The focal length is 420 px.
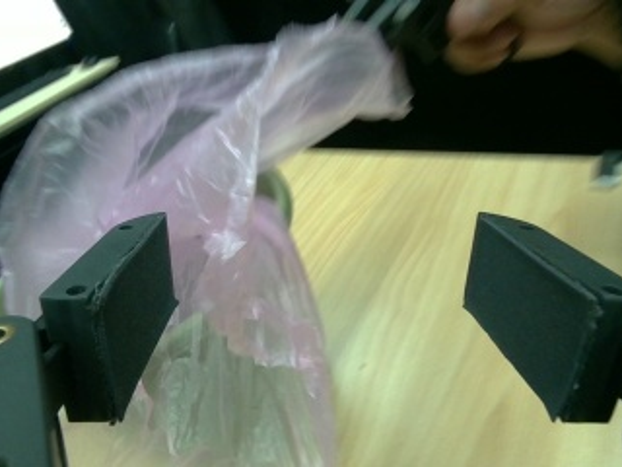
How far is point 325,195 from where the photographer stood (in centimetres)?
60.5

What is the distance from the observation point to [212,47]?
1.43m

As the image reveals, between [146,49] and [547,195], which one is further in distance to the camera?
[146,49]

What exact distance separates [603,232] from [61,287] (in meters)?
0.48

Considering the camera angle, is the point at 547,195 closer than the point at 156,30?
Yes

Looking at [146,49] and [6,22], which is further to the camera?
[146,49]

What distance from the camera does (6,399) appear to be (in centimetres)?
4.9

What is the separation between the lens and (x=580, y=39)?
277 millimetres

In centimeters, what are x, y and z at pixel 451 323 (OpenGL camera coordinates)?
(12.9, -8.3, -39.7)

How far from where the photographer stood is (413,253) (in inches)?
18.83

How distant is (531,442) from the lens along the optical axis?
0.30m

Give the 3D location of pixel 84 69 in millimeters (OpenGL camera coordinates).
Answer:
(-916, 664, -1643)

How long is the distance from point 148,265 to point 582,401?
0.09 m

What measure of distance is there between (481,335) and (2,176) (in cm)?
199.1

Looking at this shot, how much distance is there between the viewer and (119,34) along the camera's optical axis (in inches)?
76.39

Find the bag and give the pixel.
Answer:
(195, 146)

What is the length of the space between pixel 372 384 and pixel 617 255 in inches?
10.02

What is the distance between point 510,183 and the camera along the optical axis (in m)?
0.52
